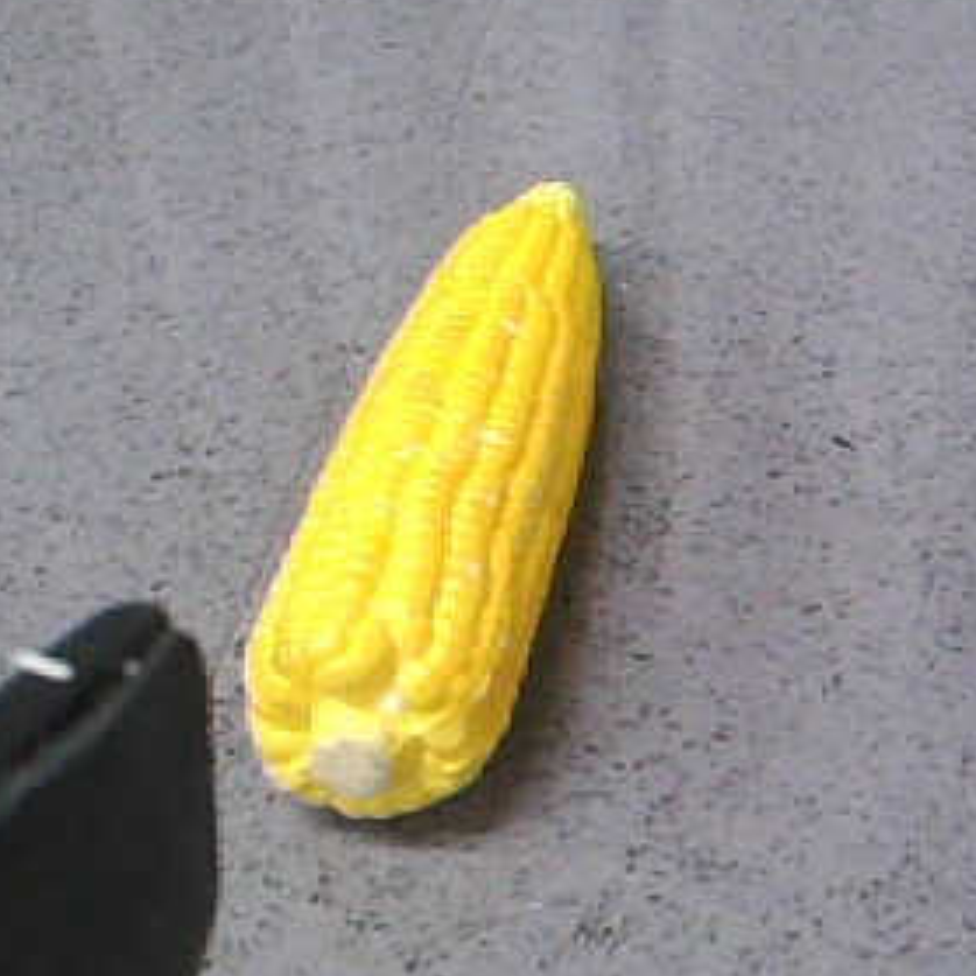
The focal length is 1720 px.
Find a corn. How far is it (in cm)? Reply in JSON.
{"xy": [442, 498], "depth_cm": 31.6}
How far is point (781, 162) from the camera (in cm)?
50.0
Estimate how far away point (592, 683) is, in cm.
34.3
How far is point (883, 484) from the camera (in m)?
0.390
